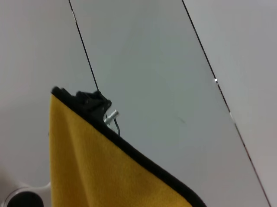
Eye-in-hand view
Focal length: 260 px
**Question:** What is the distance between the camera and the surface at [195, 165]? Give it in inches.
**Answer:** Roughly 31.7 inches from the viewpoint.

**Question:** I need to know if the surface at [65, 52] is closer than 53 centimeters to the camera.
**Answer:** no

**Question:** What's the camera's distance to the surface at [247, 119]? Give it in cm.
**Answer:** The camera is 79.8 centimeters from the surface at [247, 119].

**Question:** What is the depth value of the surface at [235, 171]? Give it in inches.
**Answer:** I'd estimate 32.1 inches.

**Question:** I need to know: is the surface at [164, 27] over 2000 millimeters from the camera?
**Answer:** no

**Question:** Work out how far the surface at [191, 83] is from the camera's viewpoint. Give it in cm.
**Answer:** It's about 87.0 centimeters away.

